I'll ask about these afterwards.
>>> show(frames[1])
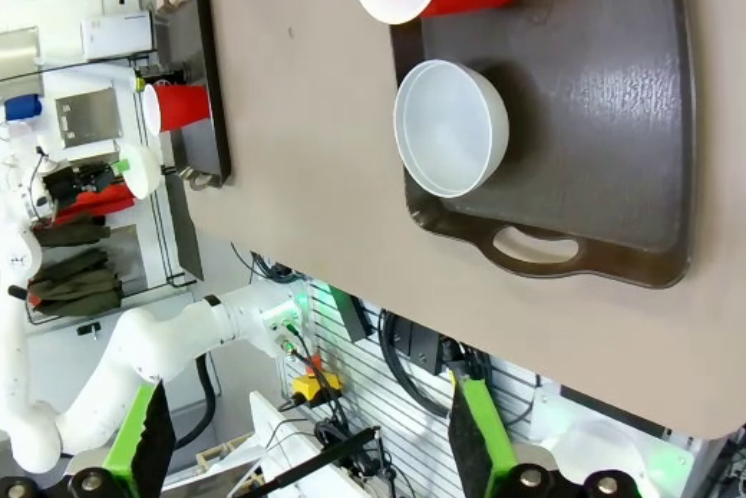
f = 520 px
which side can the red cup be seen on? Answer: left
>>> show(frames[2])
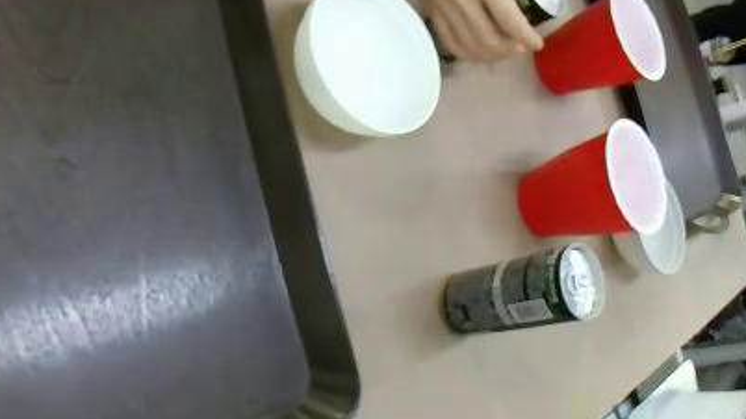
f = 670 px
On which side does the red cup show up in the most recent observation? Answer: right
